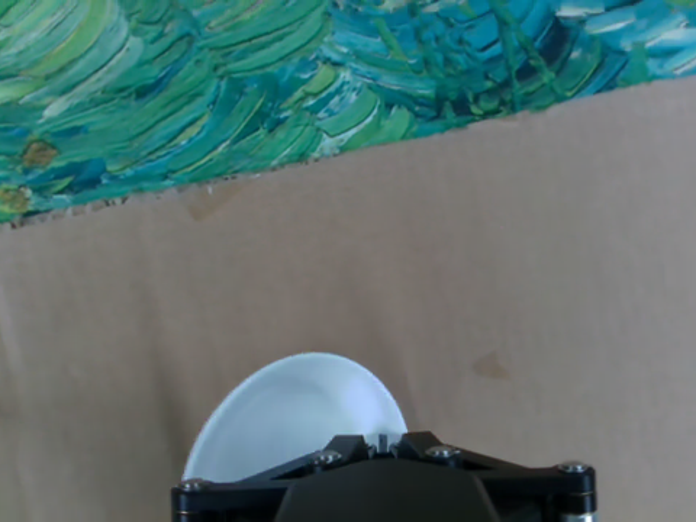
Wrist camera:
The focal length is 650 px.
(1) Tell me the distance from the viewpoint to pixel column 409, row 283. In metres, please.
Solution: 0.285 m
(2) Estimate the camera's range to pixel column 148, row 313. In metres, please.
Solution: 0.276 m
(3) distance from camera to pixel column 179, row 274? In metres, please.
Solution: 0.277 m
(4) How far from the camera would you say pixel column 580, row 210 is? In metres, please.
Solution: 0.292 m
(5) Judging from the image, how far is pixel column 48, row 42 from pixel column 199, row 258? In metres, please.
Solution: 0.106 m
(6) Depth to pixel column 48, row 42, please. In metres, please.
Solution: 0.271 m
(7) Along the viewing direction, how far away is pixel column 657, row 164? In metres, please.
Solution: 0.296 m
